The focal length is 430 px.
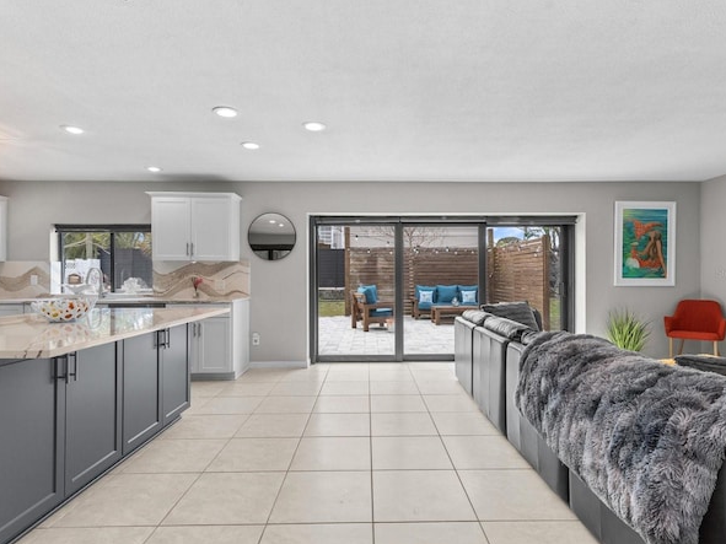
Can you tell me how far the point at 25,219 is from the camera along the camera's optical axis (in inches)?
210

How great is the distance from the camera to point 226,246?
4.96m

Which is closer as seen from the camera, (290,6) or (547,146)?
(290,6)

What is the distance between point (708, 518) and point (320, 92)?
2.71m

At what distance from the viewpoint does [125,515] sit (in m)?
2.08

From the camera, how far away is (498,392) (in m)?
3.01

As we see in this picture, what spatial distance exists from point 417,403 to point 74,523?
8.33ft

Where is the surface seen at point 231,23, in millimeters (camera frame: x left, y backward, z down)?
(608, -2000, -1150)

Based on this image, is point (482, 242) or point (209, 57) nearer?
point (209, 57)

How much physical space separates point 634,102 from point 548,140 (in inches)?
33.3

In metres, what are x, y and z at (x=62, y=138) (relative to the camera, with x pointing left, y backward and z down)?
(2.55, -3.69, -1.14)

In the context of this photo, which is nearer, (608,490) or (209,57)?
(608,490)

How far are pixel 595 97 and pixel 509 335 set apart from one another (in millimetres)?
1664

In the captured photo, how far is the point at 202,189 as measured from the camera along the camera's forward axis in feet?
17.5

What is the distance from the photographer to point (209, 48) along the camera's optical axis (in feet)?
7.27

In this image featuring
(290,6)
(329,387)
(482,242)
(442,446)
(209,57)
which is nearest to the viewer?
(290,6)

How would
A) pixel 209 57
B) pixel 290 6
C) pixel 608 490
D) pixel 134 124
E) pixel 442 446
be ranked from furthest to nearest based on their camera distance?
pixel 134 124 → pixel 442 446 → pixel 209 57 → pixel 290 6 → pixel 608 490

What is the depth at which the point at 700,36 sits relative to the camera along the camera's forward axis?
206cm

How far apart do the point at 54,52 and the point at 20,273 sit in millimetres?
4157

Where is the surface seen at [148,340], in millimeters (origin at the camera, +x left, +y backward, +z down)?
(1409, -2839, 452)

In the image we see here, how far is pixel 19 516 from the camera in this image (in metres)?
1.85

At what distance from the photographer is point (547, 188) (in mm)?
5312

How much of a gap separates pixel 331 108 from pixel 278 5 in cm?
114
